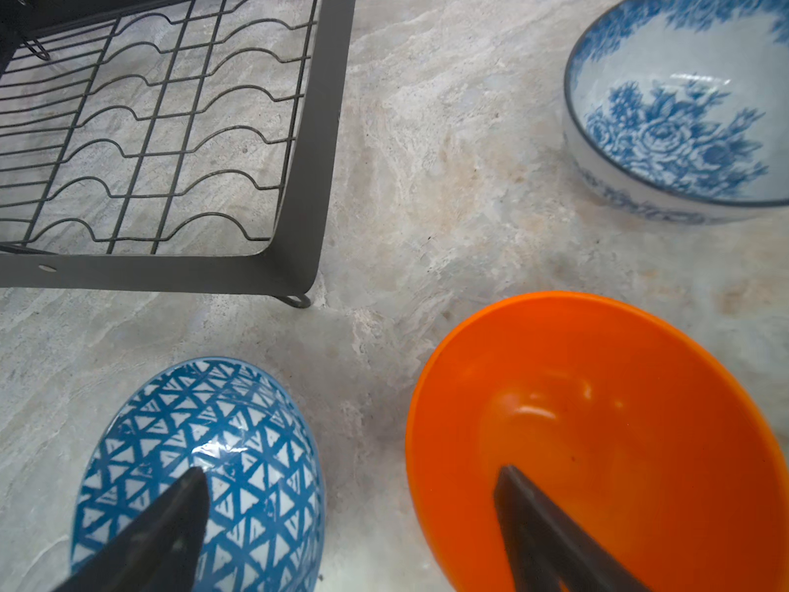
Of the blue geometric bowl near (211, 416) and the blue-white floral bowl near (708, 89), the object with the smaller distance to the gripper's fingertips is the blue geometric bowl.
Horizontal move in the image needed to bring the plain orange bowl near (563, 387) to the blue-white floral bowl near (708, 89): right.
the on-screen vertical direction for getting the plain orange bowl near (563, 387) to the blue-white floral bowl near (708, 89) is up
